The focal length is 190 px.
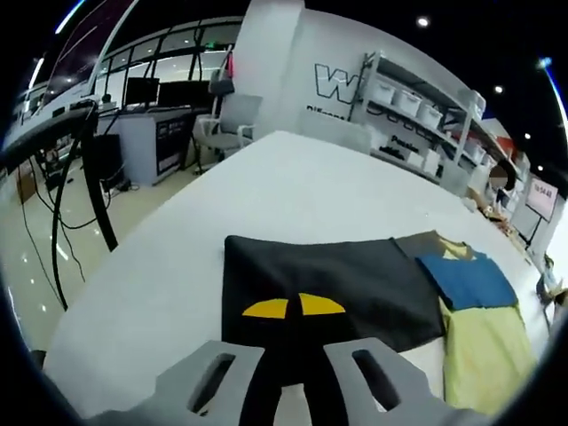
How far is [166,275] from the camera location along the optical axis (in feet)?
0.38

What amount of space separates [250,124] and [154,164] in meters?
1.07

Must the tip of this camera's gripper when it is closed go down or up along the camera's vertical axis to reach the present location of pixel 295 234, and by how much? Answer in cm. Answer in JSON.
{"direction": "up", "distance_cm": 2.7}

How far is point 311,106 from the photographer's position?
2.21m

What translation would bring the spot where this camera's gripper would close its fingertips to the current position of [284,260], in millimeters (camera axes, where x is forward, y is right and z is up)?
(25, -1, 12)

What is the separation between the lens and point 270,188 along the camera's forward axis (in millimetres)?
280

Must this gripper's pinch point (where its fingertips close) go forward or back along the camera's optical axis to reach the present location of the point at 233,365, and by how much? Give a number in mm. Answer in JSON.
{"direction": "back", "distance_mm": 77}

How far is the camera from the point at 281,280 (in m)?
0.13

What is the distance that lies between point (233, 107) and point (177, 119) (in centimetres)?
66.3

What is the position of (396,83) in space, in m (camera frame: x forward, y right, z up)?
(1.856, 1.519, 1.809)

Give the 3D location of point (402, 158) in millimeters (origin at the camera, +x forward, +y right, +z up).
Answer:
(1863, 1348, 638)

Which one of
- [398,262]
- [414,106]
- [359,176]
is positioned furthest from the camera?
[414,106]

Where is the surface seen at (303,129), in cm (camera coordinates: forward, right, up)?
(96.5, 8.7, 45.9)

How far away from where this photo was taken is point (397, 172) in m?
0.73

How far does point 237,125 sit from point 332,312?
84.03 inches

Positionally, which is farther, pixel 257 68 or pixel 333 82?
pixel 333 82

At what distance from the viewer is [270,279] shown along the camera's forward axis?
12.6cm

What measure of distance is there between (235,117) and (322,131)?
133.7cm

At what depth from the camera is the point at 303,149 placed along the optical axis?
0.58 meters

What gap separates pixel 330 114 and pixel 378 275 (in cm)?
253.7

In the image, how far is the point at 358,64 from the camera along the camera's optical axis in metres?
1.82

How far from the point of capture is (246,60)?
1.72 m

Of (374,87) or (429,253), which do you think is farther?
(374,87)

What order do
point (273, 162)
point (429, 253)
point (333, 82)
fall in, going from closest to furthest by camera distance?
point (429, 253), point (273, 162), point (333, 82)

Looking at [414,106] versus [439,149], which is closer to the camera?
[414,106]

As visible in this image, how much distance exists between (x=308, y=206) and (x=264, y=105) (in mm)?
2221

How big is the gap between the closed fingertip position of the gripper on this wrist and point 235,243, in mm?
55
